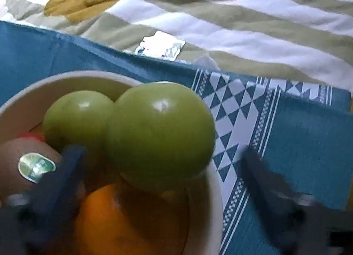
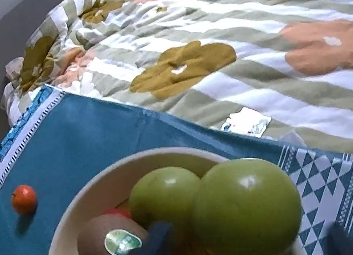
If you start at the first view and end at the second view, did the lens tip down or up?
up
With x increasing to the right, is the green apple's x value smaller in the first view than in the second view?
yes
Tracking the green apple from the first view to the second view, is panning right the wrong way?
no
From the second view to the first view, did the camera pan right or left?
right
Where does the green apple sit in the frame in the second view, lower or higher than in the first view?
lower
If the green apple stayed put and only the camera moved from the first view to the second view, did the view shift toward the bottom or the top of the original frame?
the top
